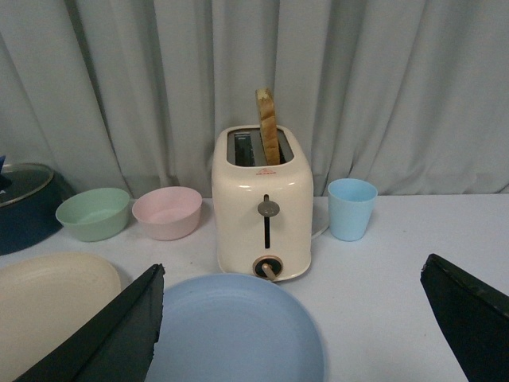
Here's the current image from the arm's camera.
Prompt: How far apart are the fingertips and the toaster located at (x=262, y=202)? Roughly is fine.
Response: 253 millimetres

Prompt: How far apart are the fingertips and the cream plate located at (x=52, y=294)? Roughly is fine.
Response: 444 millimetres

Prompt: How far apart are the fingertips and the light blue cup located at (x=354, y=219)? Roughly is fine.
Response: 414 millimetres

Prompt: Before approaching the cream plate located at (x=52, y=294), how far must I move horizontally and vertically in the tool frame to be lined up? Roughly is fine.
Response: left 283 millimetres; down 259 millimetres

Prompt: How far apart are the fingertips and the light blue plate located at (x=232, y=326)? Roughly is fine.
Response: 305 millimetres

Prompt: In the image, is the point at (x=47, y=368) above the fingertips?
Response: no

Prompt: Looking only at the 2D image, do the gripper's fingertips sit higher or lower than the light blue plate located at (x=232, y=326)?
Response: higher

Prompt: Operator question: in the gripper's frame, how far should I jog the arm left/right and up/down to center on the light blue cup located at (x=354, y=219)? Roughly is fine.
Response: right 144 millimetres; down 207 millimetres

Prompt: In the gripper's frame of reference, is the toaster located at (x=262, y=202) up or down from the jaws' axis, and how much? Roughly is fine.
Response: down 115 millimetres

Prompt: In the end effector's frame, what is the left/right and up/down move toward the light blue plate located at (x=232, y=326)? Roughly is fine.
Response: left 35 millimetres; down 251 millimetres

